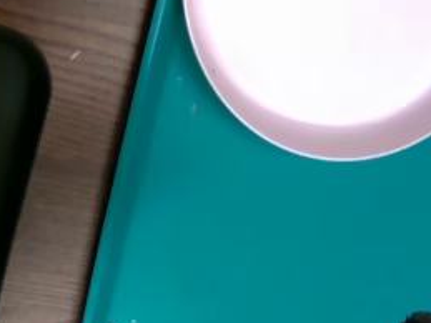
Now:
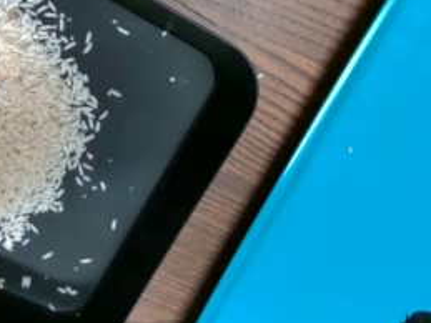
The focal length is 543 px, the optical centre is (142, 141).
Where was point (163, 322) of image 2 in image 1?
out of view
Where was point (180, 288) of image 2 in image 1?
[65, 286]
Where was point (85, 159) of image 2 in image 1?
out of view
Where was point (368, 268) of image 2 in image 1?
[252, 220]
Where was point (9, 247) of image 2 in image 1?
out of view
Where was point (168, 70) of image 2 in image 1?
out of view
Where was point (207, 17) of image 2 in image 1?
[3, 8]
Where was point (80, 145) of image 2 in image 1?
out of view
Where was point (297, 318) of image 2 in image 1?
[195, 288]
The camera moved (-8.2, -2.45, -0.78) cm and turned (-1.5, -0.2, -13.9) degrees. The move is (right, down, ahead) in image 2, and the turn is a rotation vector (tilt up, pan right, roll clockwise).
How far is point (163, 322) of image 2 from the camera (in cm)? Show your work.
Same point in image 1: out of view, so can't triangulate
Estimated depth ≈ 31.9 cm
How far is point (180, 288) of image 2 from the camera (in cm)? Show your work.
Same point in image 1: (65, 286)
Lens distortion: small
Without the rotation = (65, 286) rotated by (1.5, 0.2, 13.9) degrees = (37, 249)
Disparity in x = 37 − 180 = -143 px
Pixels from centre = 37 − 142 = -105 px
Depth = (focal length × move right − pixels from centre × move ahead) ÷ disparity = (543 × (-8.2) − (-105) × (-0.78)) ÷ (-143) = (-4452.6 − 81.9) ÷ (-143) = -4534.5 ÷ (-143) = 31.7 cm
